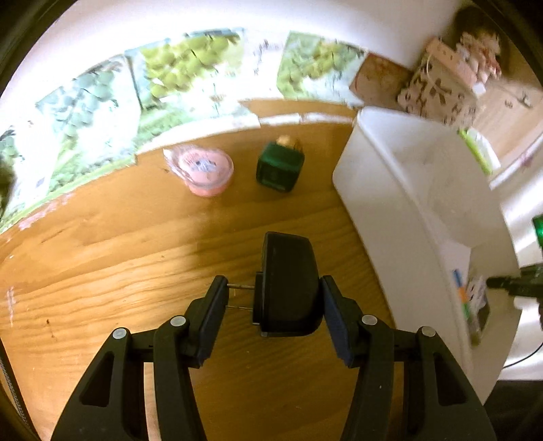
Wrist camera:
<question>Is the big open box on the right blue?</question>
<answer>No, it's white.</answer>
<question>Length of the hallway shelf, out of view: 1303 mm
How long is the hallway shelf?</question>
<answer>The hallway shelf is 1303 mm long.</answer>
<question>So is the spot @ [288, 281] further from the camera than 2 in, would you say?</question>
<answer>yes</answer>
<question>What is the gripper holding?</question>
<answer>It has a dark, glossy, rounded object between its fingers.</answer>
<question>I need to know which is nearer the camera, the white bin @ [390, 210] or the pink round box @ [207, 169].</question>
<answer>white bin</answer>
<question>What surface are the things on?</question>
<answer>They are on a brown wooden tabletop.</answer>
